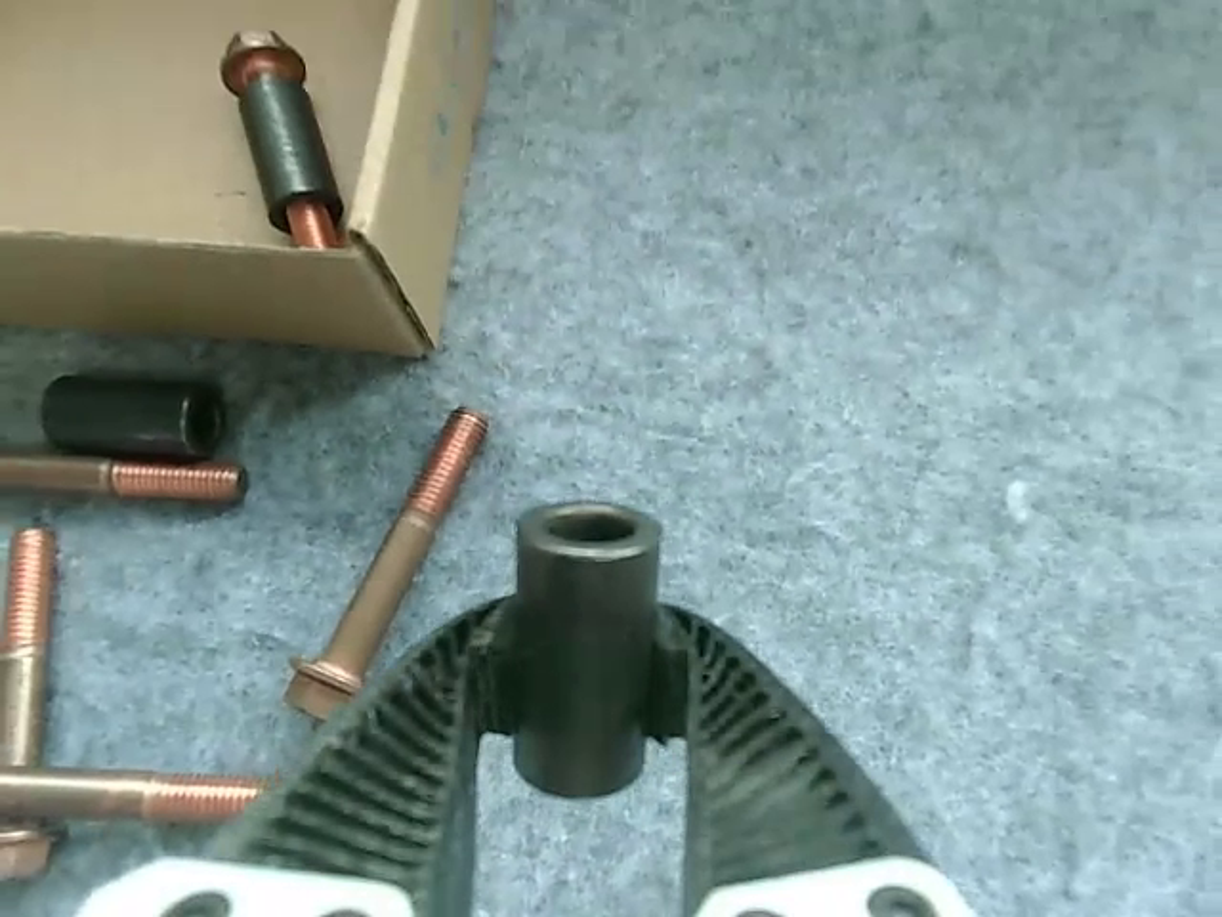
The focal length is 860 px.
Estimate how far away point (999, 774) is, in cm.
18.1
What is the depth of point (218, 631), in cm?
19.5
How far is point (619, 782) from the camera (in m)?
0.115
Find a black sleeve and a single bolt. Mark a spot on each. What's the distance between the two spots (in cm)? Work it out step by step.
Black sleeve: pixel (583, 660), depth ≈ 10.8 cm
Single bolt: pixel (392, 562), depth ≈ 18.9 cm
Gap across the image ≈ 4.7 cm
Depth gap = 18.9 − 10.8 = 8.1 cm
Total distance = √(gap across the image² + depth gap²) = √(4.7² + 8.1²) = 9.4 cm
